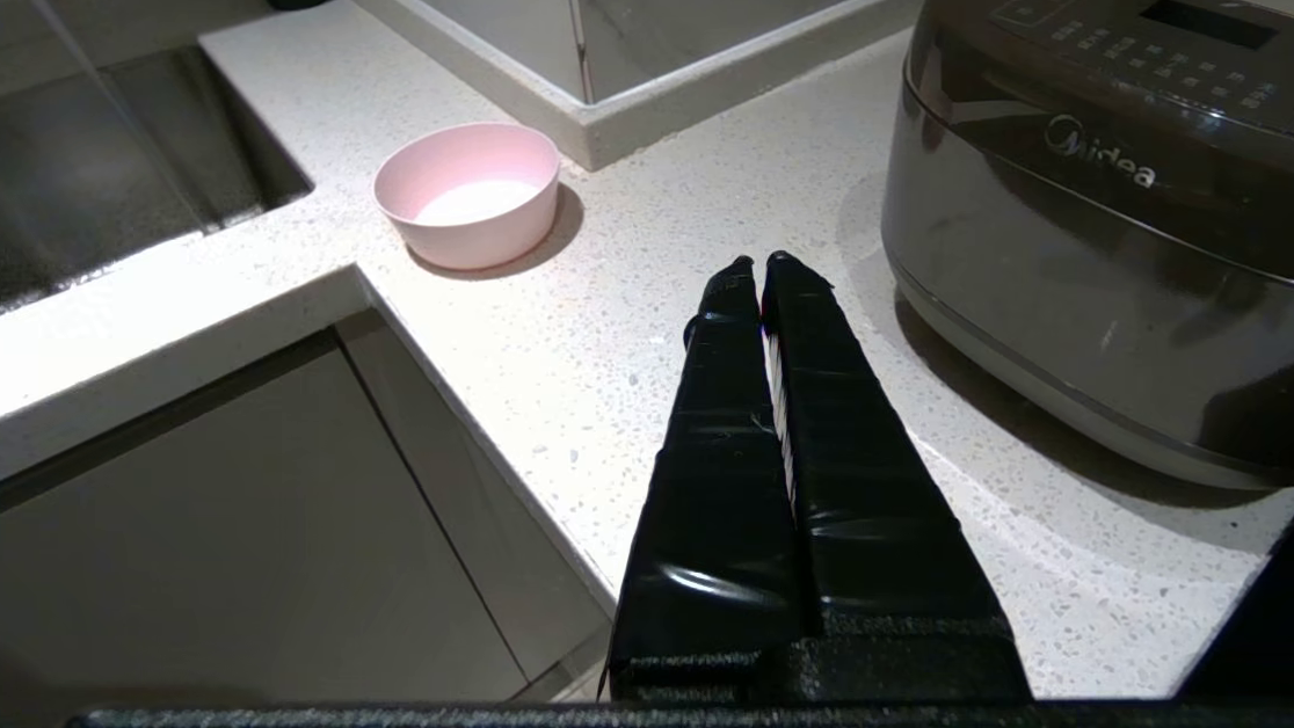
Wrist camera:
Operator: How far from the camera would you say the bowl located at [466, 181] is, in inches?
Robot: 22 inches
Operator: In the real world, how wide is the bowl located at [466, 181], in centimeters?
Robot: 12 centimeters
